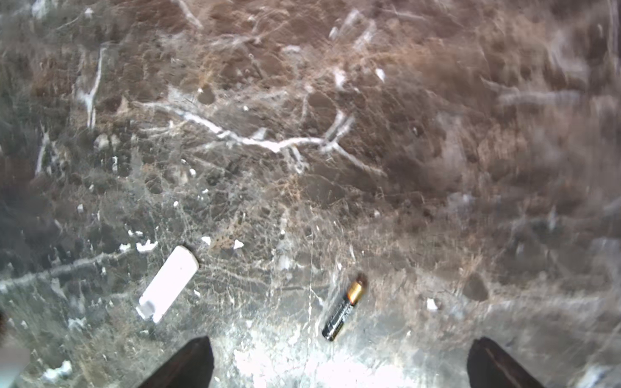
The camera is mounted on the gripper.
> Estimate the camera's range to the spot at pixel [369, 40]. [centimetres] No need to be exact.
21 cm.
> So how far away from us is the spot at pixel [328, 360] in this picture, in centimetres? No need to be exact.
20 cm.
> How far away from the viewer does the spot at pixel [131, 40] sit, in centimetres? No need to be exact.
28 cm.
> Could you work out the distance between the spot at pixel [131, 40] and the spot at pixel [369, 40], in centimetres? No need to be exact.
22 cm.
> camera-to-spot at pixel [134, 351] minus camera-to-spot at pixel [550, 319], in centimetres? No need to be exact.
9 cm.
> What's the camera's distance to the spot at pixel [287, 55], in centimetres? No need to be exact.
23 cm.
